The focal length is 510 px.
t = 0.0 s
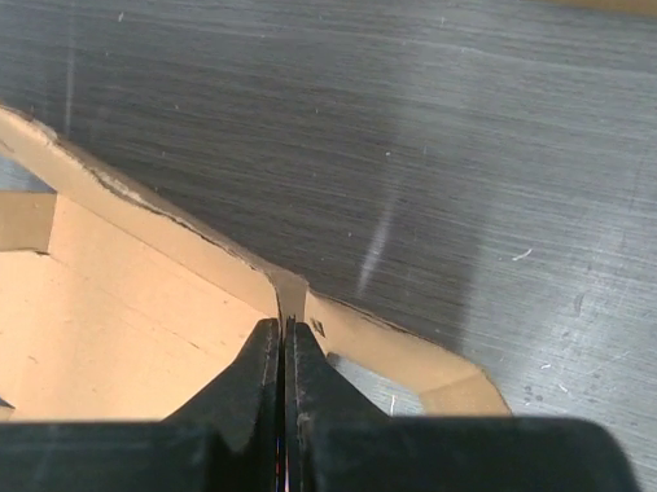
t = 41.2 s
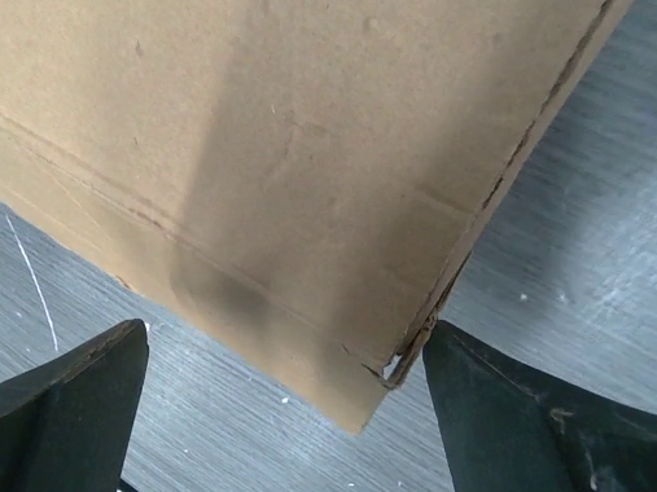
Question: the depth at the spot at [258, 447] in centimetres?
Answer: Around 24.2 cm

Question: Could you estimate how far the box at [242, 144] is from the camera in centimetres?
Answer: Around 12.3 cm

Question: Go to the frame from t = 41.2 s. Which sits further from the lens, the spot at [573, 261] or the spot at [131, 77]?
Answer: The spot at [573, 261]

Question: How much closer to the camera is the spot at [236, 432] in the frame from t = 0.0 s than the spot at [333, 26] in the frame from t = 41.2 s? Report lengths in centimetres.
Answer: 3.8 cm

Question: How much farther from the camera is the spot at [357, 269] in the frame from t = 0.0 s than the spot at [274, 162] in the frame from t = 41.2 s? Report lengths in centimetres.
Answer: 22.6 cm

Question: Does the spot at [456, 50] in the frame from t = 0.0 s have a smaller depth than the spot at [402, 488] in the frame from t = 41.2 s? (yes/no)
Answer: No

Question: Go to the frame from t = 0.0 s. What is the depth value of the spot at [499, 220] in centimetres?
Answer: Around 31.5 cm

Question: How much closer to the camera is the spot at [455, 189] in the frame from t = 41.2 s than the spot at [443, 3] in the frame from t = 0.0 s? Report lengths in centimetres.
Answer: 19.1 cm

